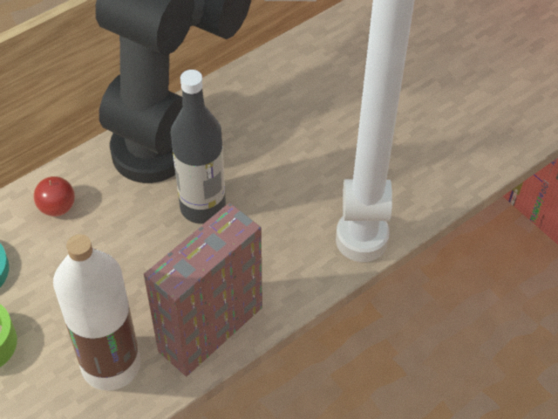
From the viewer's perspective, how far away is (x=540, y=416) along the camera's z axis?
217.1 centimetres

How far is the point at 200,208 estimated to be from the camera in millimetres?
1611

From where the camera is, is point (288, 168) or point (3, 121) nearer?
point (288, 168)

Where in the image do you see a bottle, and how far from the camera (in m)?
(97, 315), 1.302 m

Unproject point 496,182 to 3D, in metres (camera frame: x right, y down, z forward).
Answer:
(0.364, -0.044, 1.700)

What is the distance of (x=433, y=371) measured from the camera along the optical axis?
87.90 inches

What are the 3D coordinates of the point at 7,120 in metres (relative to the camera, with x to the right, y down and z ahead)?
(-0.501, -0.163, 1.876)

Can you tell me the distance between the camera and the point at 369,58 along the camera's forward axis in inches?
50.14

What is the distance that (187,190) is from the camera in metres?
1.58

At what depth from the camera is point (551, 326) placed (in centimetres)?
230.1

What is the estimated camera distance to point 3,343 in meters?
1.46

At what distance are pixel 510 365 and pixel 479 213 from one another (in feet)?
1.36

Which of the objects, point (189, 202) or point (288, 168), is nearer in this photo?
point (189, 202)

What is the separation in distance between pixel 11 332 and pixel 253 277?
36.4 centimetres

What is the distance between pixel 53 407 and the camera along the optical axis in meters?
1.46

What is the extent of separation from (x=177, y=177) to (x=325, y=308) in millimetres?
306

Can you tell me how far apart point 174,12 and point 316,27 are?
49.5 cm

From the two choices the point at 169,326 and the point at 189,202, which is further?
the point at 189,202
